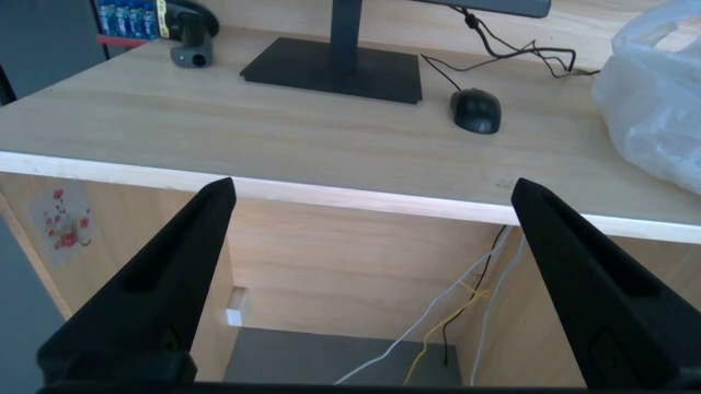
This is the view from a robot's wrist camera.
deeper of pixel (22, 159) and pixel (467, 352): pixel (467, 352)
depth to pixel (193, 234) (cm): 9.7
dist pixel (22, 159) to pixel (160, 18) (cm): 36.4
distance between pixel (653, 224) and pixel (382, 167) (cm): 22.8
pixel (193, 234) → pixel (30, 217) length (cm): 50.4
more distant: pixel (160, 18) or pixel (30, 217): pixel (160, 18)
